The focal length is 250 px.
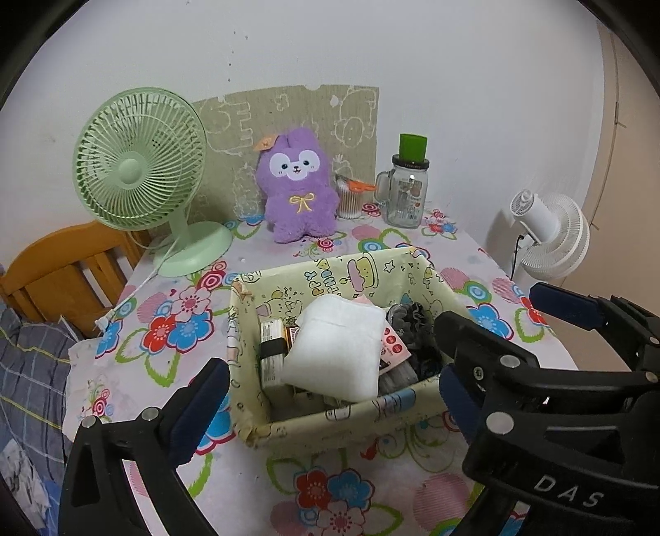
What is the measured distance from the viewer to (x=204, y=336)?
297mm

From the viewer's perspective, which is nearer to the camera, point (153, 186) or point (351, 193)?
point (153, 186)

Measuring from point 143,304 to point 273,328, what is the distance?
0.280 metres

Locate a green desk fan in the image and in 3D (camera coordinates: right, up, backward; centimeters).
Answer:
[140, 165], at (-24.2, 15.4, -22.3)

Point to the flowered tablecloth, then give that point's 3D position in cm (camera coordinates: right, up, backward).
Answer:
(173, 326), at (-22.6, -5.4, -30.7)

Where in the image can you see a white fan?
(549, 239)

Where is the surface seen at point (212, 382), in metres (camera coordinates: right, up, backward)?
(-0.050, -0.039, -0.092)

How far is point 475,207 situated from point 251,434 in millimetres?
791

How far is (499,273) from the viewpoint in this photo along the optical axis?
1.265ft

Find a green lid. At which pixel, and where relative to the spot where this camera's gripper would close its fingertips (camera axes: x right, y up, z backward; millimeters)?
(413, 148), offset (145, 286, -259)

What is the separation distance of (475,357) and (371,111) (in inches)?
21.32

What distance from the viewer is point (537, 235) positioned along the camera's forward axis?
1.782 ft

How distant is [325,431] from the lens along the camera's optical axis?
5.19 inches

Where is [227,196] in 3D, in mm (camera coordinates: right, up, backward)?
(-232, 202, -502)

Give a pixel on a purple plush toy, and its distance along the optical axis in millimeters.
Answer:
(299, 194), 415 millimeters

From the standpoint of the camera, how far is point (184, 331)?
30.1cm

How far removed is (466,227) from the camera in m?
0.701

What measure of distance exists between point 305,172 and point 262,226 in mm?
153

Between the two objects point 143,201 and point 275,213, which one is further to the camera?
point 275,213

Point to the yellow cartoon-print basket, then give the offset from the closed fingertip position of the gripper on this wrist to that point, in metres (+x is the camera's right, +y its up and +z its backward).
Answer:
(330, 417), offset (-0.001, -0.040, -0.003)

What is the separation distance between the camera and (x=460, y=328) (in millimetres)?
92

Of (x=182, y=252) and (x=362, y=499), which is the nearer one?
(x=362, y=499)

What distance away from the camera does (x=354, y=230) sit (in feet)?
1.583
